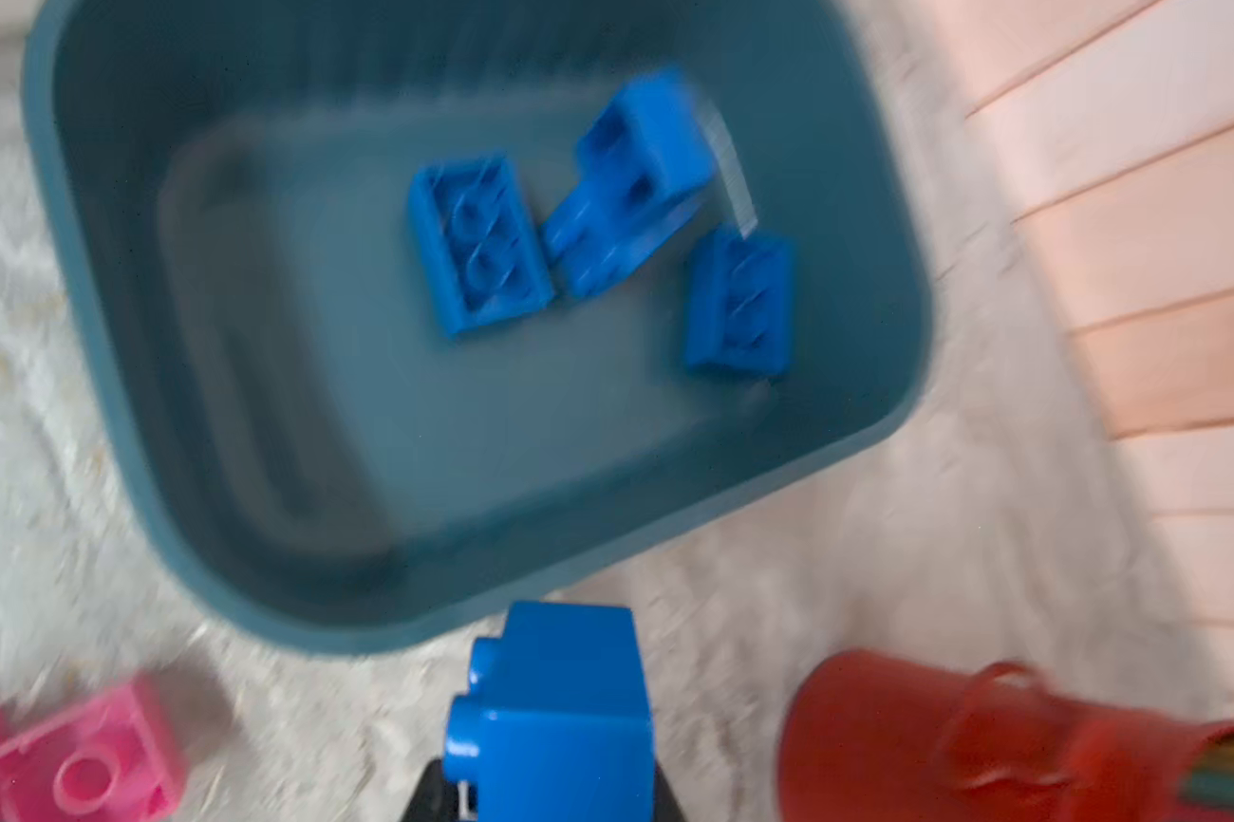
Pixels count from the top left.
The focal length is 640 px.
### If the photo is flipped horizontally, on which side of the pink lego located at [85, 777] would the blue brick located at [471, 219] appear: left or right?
left

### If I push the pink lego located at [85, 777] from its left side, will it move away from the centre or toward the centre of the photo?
toward the centre

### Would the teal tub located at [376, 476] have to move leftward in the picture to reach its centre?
no

